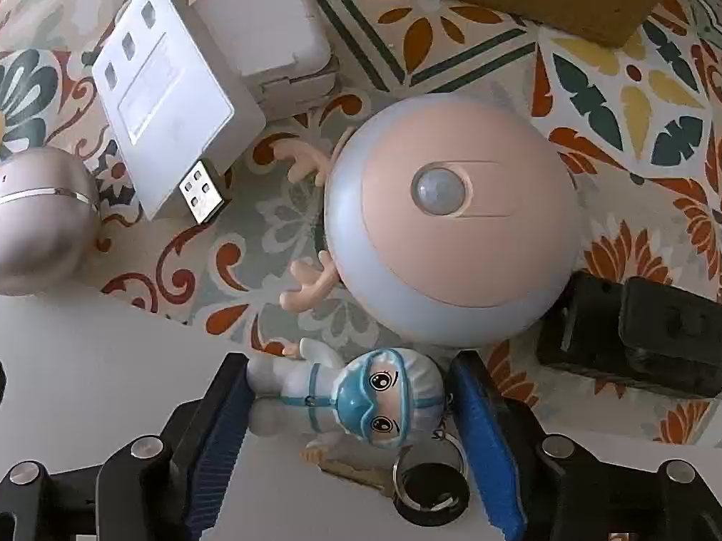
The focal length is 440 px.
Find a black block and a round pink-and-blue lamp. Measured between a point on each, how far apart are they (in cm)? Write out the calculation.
Black block: at (638, 338), depth ≈ 7.8 cm
Round pink-and-blue lamp: at (458, 230), depth ≈ 9.9 cm
Gap in the image plane ≈ 4.4 cm
Depth gap = 9.9 − 7.8 = 2.1 cm
Distance = √(gap in the image plane² + depth gap²) = √(4.4² + 2.1²) = 4.9 cm
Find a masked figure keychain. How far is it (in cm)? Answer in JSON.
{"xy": [352, 394], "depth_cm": 10.0}
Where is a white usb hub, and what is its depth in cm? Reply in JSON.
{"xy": [166, 110], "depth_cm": 11.6}
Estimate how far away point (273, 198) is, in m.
0.138
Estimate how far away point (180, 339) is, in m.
0.129
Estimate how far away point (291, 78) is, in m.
0.122
